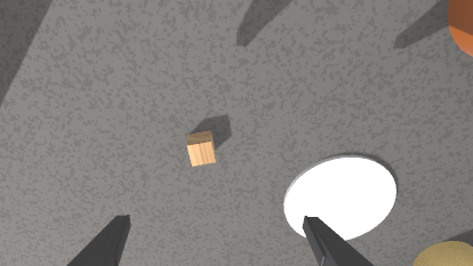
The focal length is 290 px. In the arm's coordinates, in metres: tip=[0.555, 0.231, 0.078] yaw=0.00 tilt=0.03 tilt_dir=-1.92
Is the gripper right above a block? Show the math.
Block: at (201, 148)
Where the gripper would land: (212, 139)
Offset right in the picture ≈ -0.010 m
Offset up in the picture ≈ 0.001 m
Picture right, in the arm's axes = (cos(yaw), sin(yaw)) = (cos(0.00), sin(0.00)) = (1.000, 0.000)
Picture up, in the arm's axes = (-sin(yaw), cos(yaw)) = (0.000, 1.000)
Move = offset right × picture right + offset up × picture up = -0.010 × (1.000, 0.000) + 0.001 × (0.000, 1.000) = (-0.010, 0.001) m
Target = tip + move = (0.555, 0.231) + (-0.010, 0.001) = (0.545, 0.232) m
Length of the move = √((-0.010)² + 0.001²) = 0.010 m
Lined up (within 0.02 m)? 0.010 < 0.02, so yes
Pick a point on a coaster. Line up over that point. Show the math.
Coaster: at (342, 195)
Where the gripper would land: (212, 139)
Offset right in the picture ≈ 0.117 m
Offset up in the picture ≈ -0.055 m
Picture right, in the arm's axes = (cos(yaw), sin(yaw)) = (cos(0.00), sin(0.00)) = (1.000, 0.000)
Picture up, in the arm's axes = (-sin(yaw), cos(yaw)) = (0.000, 1.000)
Move = offset right × picture right + offset up × picture up = 0.117 × (1.000, 0.000) + (-0.055) × (0.000, 1.000) = (0.117, -0.055) m
Target = tip + move = (0.555, 0.231) + (0.117, -0.055) = (0.672, 0.176) m
Length of the move = √(0.117² + (-0.055)²) = 0.129 m
Already lined up (within 0.02 m)? 0.129 ≥ 0.02, so no
